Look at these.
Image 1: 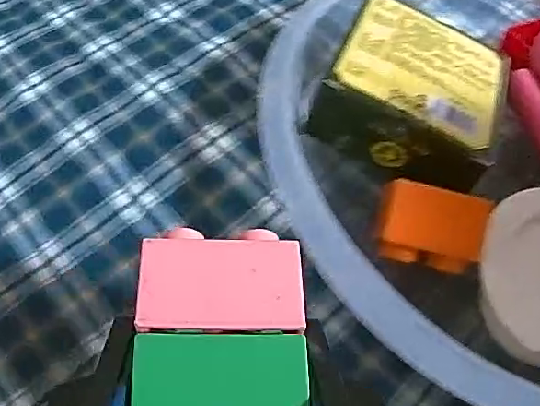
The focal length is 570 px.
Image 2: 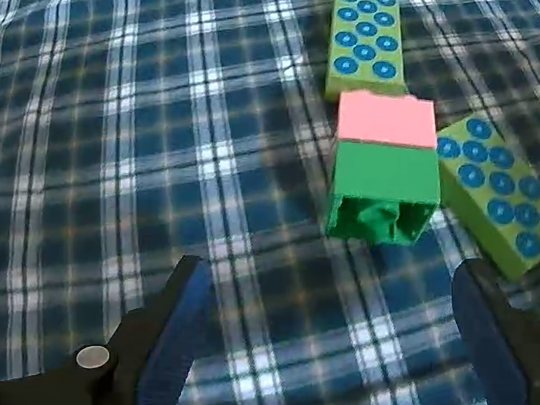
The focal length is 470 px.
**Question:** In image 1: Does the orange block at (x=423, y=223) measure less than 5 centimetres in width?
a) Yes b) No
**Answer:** a

